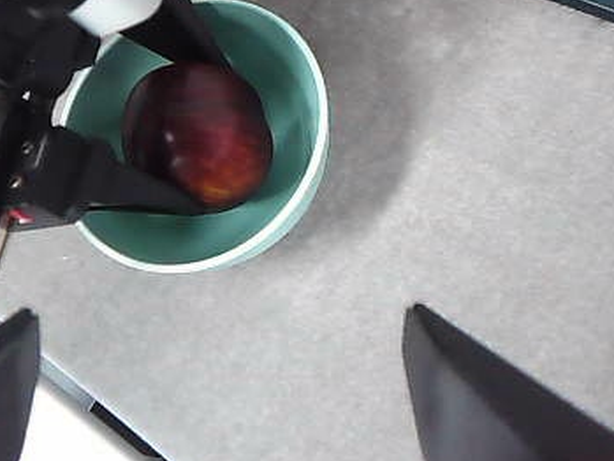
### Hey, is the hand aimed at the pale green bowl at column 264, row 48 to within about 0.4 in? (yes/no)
No.

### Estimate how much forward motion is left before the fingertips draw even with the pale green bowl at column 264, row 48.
225 mm.

